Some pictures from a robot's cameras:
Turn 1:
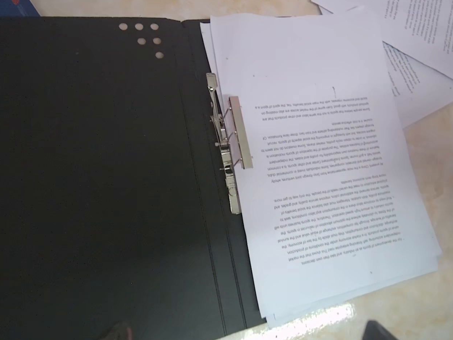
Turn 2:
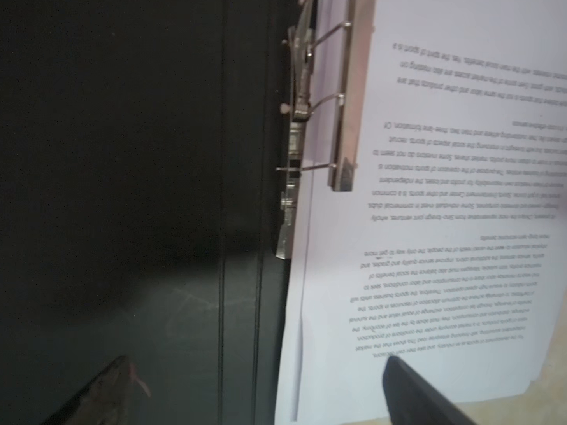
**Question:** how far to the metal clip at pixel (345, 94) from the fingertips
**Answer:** About 0.104 m.

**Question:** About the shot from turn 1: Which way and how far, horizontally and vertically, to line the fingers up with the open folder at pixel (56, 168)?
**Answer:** 0.162 m left, then 0.013 m up.

